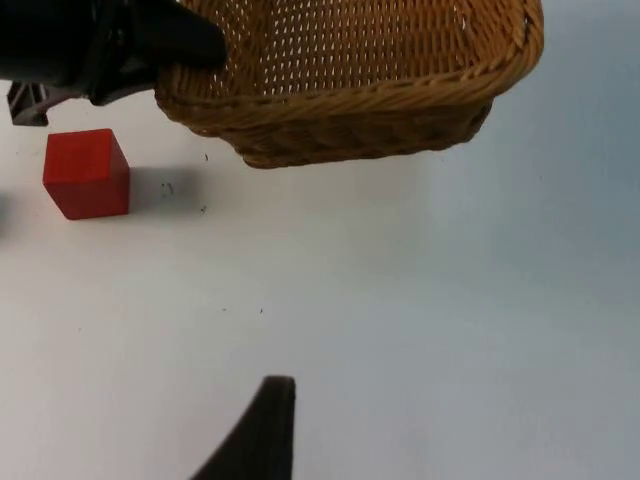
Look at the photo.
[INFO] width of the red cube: 69 mm
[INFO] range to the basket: 388 mm
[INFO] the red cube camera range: 460 mm
